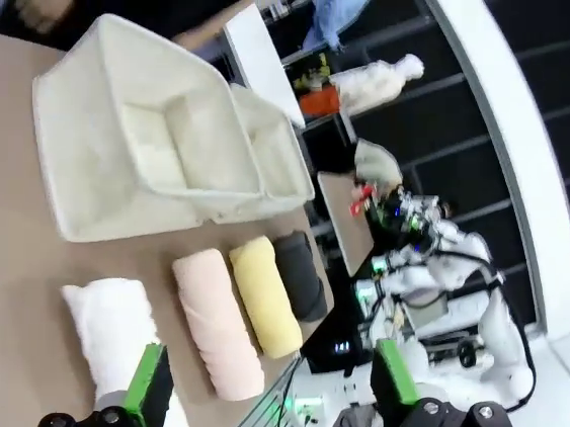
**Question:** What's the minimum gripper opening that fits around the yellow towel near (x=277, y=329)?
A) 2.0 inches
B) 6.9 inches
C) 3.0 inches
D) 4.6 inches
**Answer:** C

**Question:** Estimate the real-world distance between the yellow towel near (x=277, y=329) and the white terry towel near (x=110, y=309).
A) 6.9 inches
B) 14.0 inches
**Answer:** B

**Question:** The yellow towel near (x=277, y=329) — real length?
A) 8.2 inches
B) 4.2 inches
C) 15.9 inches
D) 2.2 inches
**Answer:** A

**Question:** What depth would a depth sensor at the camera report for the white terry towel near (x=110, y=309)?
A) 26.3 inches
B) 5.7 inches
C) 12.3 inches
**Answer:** C

